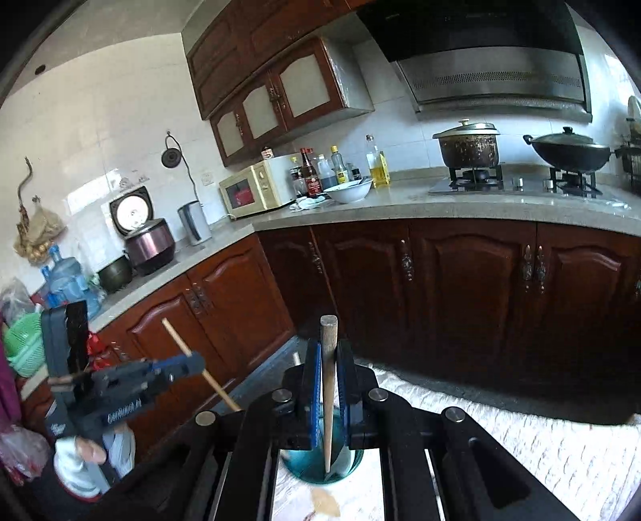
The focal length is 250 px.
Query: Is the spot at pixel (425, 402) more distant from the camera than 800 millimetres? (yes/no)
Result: No.
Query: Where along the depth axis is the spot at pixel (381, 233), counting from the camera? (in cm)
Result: Roughly 79.9 centimetres from the viewpoint.
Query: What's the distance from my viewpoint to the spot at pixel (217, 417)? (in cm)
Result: Looks like 6.8 centimetres.
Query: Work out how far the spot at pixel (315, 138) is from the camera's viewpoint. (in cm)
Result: About 135.2 centimetres.
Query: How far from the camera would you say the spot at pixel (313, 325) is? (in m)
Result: Approximately 1.365 metres.
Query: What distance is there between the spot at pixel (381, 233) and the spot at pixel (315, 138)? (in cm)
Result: approx 96.1 centimetres
